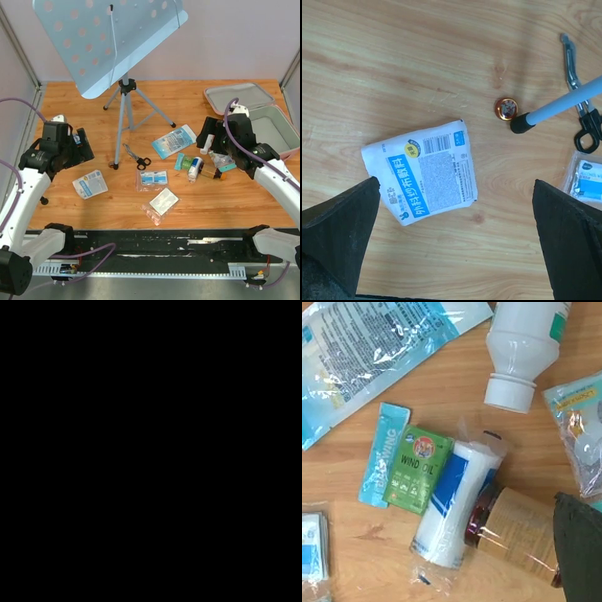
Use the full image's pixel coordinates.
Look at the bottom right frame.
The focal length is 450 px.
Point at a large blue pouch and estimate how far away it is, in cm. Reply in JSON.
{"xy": [371, 323], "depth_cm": 32.4}
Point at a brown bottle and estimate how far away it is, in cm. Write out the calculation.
Pixel: (518, 531)
Edges: (509, 562), (539, 502)
Size in pixels = sqrt((539 - 509)^2 + (562 - 502)^2) = 67 px
True size ≈ 4.0 cm
Depth = focal length * true size / size in pixels = 450 * 4.0 / 67 = 26.9 cm
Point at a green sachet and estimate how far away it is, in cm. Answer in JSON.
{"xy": [417, 468], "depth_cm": 30.9}
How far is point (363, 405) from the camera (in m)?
0.340
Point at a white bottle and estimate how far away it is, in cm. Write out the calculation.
Pixel: (529, 316)
Edges: (494, 314), (563, 333)
Size in pixels = sqrt((563 - 494)^2 + (333 - 314)^2) = 72 px
True size ≈ 4.2 cm
Depth = focal length * true size / size in pixels = 450 * 4.2 / 72 = 26.2 cm
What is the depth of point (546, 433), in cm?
29.8
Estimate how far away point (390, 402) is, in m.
0.335
